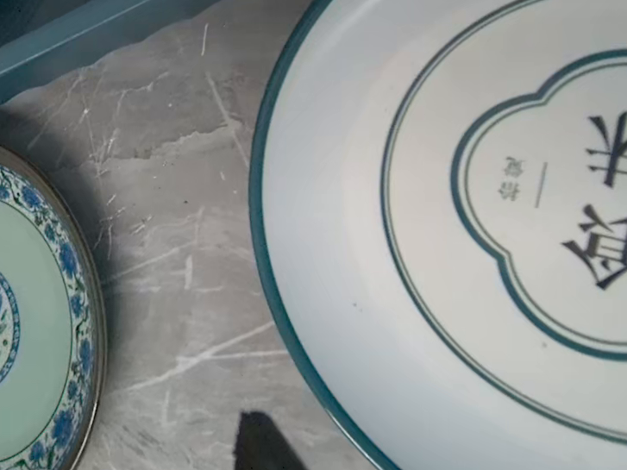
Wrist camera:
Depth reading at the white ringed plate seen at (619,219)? About 20.1 cm.
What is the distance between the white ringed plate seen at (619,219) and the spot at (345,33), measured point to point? Estimated: 8.7 cm.
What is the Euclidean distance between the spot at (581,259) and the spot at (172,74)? Somewhere around 13.7 cm.
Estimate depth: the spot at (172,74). Roughly 22.0 cm.
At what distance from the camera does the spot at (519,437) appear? About 20.5 cm from the camera.
